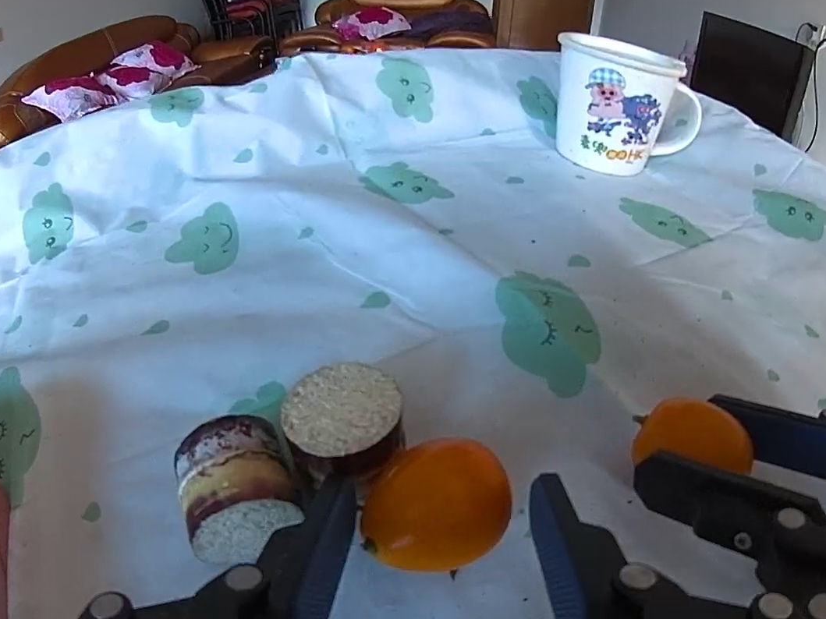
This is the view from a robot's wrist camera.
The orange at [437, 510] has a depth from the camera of 4.2 inches.
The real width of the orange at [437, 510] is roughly 1.4 inches.
